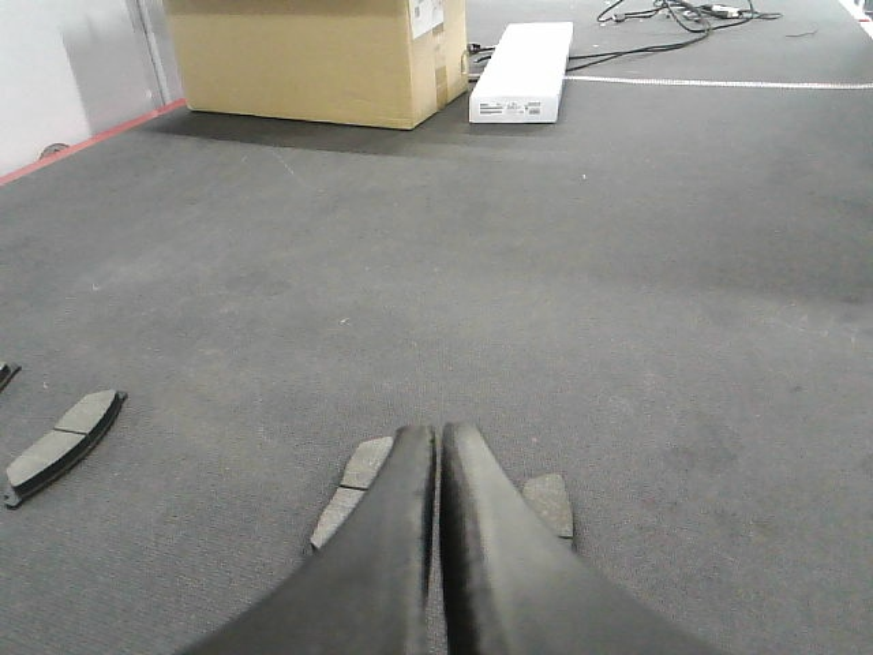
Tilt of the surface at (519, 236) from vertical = 90 deg
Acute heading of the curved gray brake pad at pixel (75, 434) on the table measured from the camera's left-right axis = 68 deg
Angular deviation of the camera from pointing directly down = 56 deg
